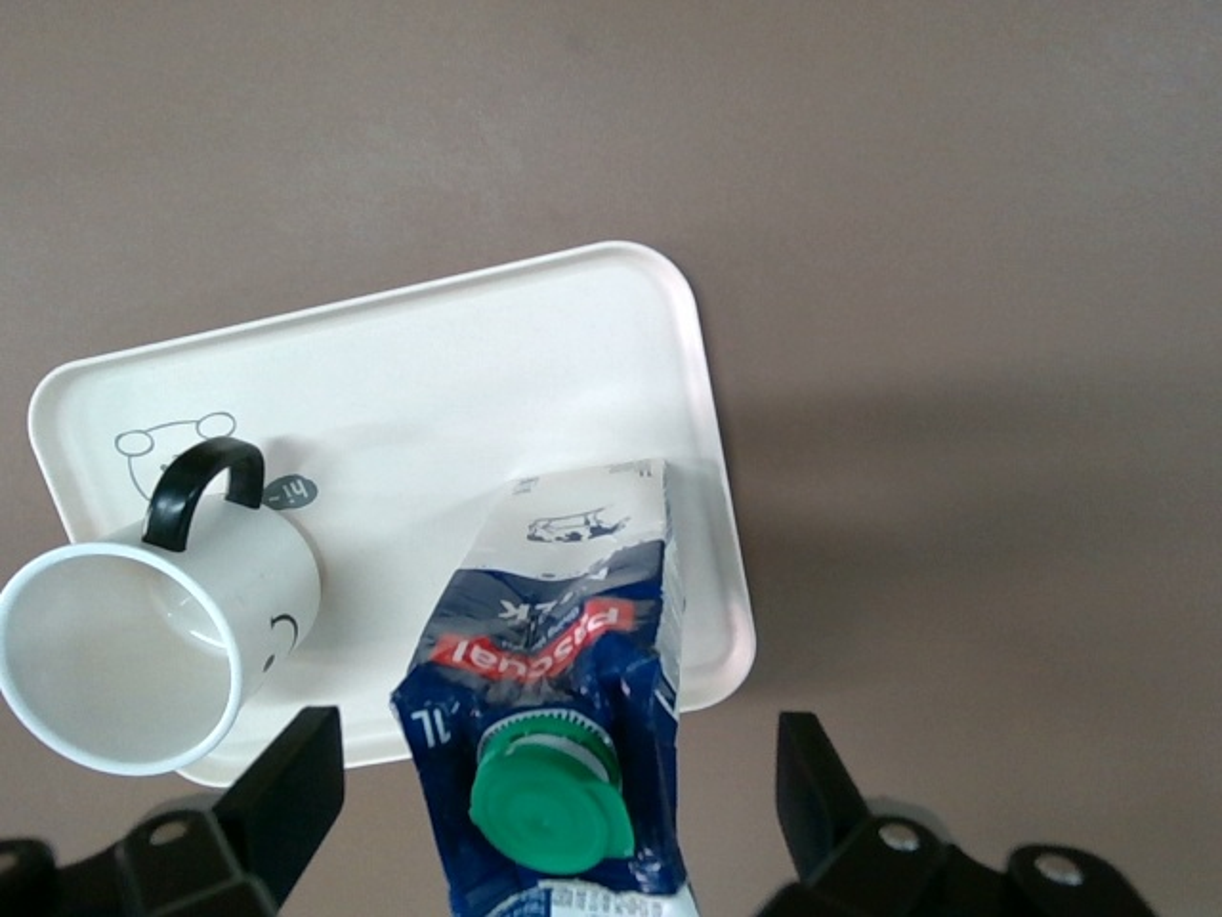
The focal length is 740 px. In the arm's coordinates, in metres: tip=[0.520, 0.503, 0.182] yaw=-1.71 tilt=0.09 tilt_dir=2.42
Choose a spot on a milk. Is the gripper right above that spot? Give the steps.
Milk: pixel (558, 719)
Going straight down, the gripper lands at: (567, 730)
Offset right in the picture ≈ -0.001 m
Offset up in the picture ≈ 0.006 m
Picture right, in the arm's axes = (cos(yaw), sin(yaw)) = (cos(-1.71), sin(-1.71)) = (-0.139, -0.990)
Picture up, in the arm's axes = (-sin(yaw), cos(yaw)) = (0.990, -0.139)
Move = offset right × picture right + offset up × picture up = -0.001 × (-0.139, -0.990) + 0.006 × (0.990, -0.139) = (0.006, 0.000) m
Goal = tip + move = (0.520, 0.503) + (0.006, 0.000) = (0.526, 0.503) m
Length of the move = √(0.006² + 0.000²) = 0.006 m
Lined up (within 0.02 m)? 0.006 < 0.02, so yes
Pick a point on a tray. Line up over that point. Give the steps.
Tray: pixel (459, 383)
Going straight down, the gripper lands at: (567, 730)
Offset right in the picture ≈ -0.067 m
Offset up in the picture ≈ 0.061 m
Picture right, in the arm's axes = (cos(yaw), sin(yaw)) = (cos(-1.71), sin(-1.71)) = (-0.139, -0.990)
Picture up, in the arm's axes = (-sin(yaw), cos(yaw)) = (0.990, -0.139)
Move = offset right × picture right + offset up × picture up = -0.067 × (-0.139, -0.990) + 0.061 × (0.990, -0.139) = (0.070, 0.058) m
Goal = tip + move = (0.520, 0.503) + (0.070, 0.058) = (0.590, 0.561) m
Length of the move = √(0.070² + 0.058²) = 0.091 m
Already lined up (within 0.02 m)? 0.091 ≥ 0.02, so no
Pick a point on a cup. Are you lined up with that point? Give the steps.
Cup: pixel (163, 640)
Going straight down, the gripper lands at: (567, 730)
Offset right in the picture ≈ -0.211 m
Offset up in the picture ≈ -0.059 m (measured in the arm's xy plane; from this camera angle, the point appears above the landing spot)
Picture right, in the arm's axes = (cos(yaw), sin(yaw)) = (cos(-1.71), sin(-1.71)) = (-0.139, -0.990)
Picture up, in the arm's axes = (-sin(yaw), cos(yaw)) = (0.990, -0.139)
Move = offset right × picture right + offset up × picture up = -0.211 × (-0.139, -0.990) + (-0.059) × (0.990, -0.139) = (-0.029, 0.217) m
Goal = tip + move = (0.520, 0.503) + (-0.029, 0.217) = (0.491, 0.720) m
Length of the move = √((-0.029)² + 0.217²) = 0.219 m
Lined up (within 0.02 m)? 0.219 ≥ 0.02, so no
